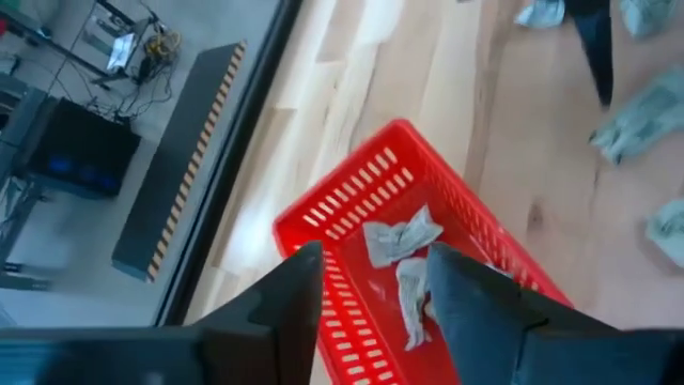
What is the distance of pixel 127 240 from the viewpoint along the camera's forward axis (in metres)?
1.996

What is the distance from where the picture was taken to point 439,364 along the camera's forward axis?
0.658ft

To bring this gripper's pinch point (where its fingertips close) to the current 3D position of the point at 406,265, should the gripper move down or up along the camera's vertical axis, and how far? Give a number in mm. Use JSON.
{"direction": "down", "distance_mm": 25}

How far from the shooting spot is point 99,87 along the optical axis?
281.6 centimetres

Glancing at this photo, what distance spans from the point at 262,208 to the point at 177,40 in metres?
2.862

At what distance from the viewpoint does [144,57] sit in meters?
2.705

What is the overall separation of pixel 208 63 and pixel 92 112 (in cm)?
77.1

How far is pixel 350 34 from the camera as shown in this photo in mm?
345

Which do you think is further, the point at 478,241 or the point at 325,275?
the point at 325,275

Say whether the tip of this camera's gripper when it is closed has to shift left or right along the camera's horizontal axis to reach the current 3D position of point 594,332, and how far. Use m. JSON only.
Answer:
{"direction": "right", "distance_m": 0.028}

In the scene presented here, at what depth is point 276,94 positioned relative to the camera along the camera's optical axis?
372mm

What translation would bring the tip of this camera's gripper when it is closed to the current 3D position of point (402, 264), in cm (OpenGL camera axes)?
(2.6, -2.5, -11.1)

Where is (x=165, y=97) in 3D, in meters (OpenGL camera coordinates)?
(-1.256, 0.682, -2.400)

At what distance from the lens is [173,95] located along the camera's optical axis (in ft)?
7.689

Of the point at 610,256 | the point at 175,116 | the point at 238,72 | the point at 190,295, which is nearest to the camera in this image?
the point at 610,256

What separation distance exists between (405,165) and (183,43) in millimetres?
2873

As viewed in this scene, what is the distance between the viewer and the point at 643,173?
0.607 feet

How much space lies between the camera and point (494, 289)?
7.3cm

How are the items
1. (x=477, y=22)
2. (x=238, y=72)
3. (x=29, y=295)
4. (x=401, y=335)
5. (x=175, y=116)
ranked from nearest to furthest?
(x=401, y=335)
(x=477, y=22)
(x=238, y=72)
(x=175, y=116)
(x=29, y=295)

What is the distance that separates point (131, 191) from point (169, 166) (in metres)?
0.370

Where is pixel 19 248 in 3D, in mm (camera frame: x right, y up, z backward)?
(-2601, -423, -2739)

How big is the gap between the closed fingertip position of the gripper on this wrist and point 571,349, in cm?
6.6

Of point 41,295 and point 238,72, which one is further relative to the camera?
point 41,295

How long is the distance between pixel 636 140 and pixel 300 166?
238 millimetres

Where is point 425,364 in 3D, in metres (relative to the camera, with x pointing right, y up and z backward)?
(0.048, -0.100, -0.204)

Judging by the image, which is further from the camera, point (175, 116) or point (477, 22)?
point (175, 116)

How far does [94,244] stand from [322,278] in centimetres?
266.1
